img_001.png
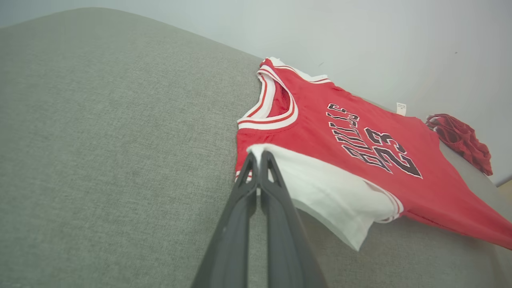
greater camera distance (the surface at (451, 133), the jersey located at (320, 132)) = surface at (451, 133)
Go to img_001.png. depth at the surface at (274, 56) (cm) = 62.6
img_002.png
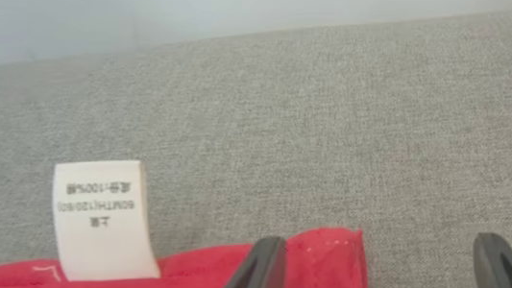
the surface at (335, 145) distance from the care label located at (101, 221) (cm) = 8.8
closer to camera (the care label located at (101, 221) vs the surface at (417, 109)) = care label located at (101, 221)
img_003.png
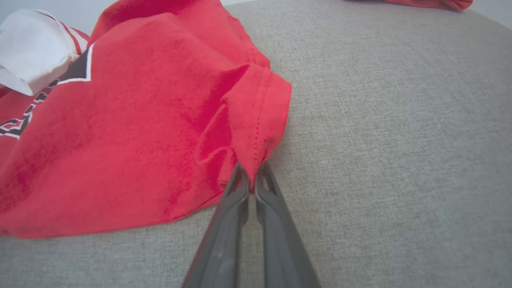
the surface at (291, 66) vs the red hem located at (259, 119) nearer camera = red hem located at (259, 119)
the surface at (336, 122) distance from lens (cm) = 13.9
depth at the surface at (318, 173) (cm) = 11.9
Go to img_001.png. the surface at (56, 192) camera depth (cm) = 14.4
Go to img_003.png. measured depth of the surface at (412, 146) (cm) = 12.2
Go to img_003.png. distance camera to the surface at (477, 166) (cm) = 10.9
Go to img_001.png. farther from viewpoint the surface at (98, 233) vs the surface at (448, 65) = surface at (448, 65)
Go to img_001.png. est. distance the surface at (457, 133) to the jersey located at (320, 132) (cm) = 46.7
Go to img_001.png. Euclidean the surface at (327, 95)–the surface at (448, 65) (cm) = 58.5
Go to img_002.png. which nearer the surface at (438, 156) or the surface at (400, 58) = surface at (438, 156)
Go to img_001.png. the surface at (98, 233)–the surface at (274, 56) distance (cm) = 63.8
